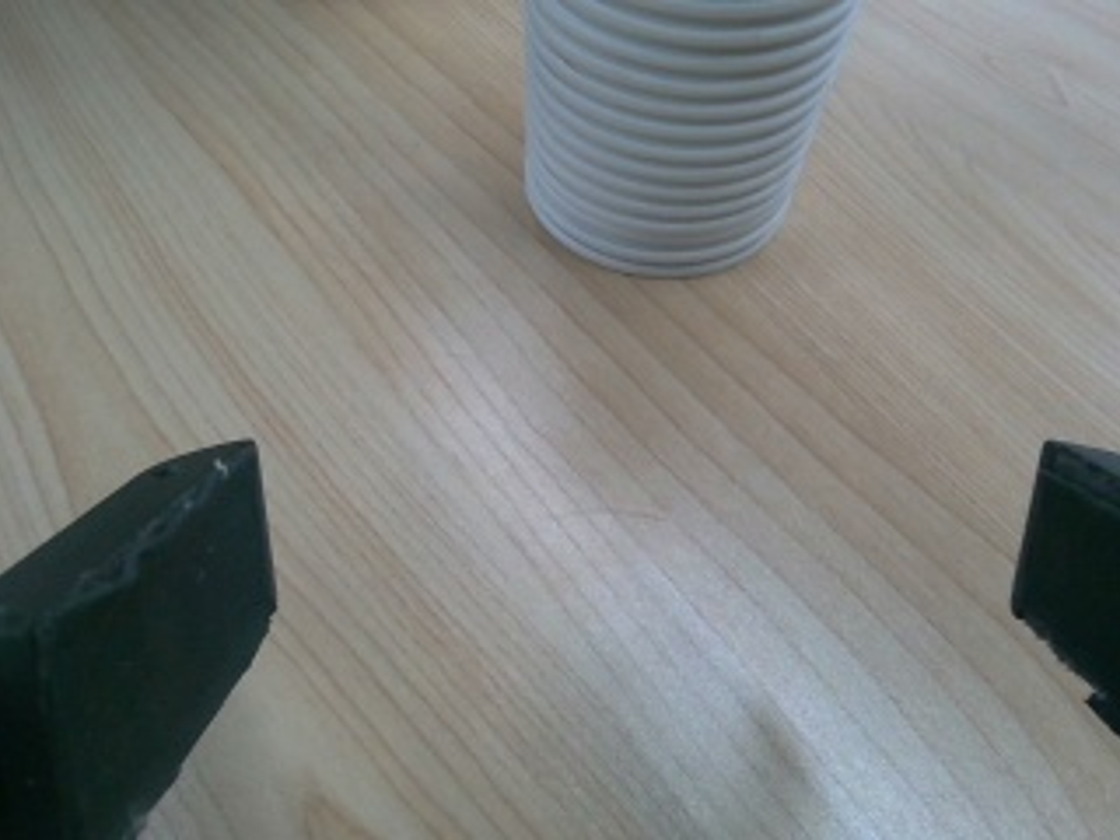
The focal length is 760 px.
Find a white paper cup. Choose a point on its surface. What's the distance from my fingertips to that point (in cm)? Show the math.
Where the fingertips would meet: pixel (632, 463), depth ≈ 11.2 cm
White paper cup: pixel (680, 85), depth ≈ 14.8 cm
Ahead = object depth − fingertip depth = 14.8 − 11.2 = 3.6 cm
Right of the fingertips ≈ 1.2 cm
Down from the fingertips ≈ -7.2 cm
Total distance = √(ahead² + right² + down²) = √(3.6² + 1.2² + (-7.2)²) = 8.1 cm
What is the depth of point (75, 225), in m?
0.199
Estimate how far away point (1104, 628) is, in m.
0.077
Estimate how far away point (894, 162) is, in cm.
22.2
